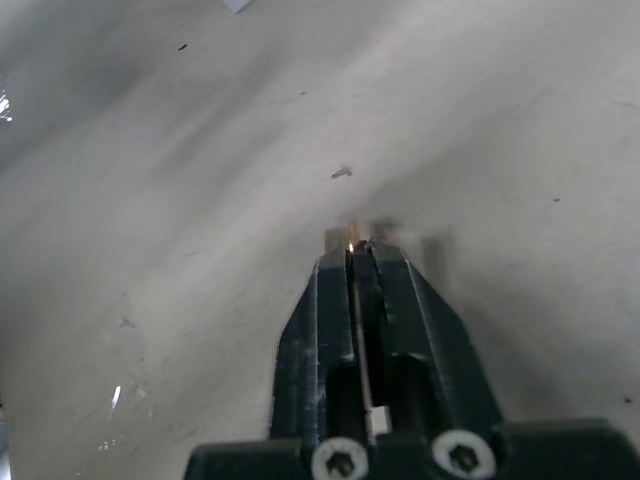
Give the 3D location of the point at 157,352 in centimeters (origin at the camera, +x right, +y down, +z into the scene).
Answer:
(-5.5, 3.9, 13.6)

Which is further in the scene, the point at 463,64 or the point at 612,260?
the point at 463,64

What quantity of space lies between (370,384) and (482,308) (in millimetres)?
51

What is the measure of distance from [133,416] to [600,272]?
0.479ft

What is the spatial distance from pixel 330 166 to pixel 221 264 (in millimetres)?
52

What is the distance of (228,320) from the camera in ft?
0.433

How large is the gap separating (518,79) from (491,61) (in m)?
0.012

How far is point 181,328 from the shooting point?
0.137m

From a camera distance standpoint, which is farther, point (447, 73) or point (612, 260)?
point (447, 73)

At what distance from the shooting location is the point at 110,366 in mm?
140

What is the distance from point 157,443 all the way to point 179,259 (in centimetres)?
6.3

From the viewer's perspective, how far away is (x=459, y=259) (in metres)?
0.112

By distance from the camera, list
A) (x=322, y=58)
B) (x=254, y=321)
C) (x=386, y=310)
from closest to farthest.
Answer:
(x=386, y=310)
(x=254, y=321)
(x=322, y=58)

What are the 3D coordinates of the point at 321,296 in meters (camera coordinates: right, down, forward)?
(0.001, 0.011, 0.073)

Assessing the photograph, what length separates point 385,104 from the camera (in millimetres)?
143

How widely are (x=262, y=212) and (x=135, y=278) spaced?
57 millimetres

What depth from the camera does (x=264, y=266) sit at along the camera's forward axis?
135 mm

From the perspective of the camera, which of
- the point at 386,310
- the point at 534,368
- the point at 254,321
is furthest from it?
the point at 254,321

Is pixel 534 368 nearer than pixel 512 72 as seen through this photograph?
Yes

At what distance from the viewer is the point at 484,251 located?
0.111m

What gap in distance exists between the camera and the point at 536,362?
0.098 m

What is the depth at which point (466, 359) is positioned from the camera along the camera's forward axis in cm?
6.1

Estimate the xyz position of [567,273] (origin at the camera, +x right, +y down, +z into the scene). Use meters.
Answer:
(0.067, 0.009, 0.104)
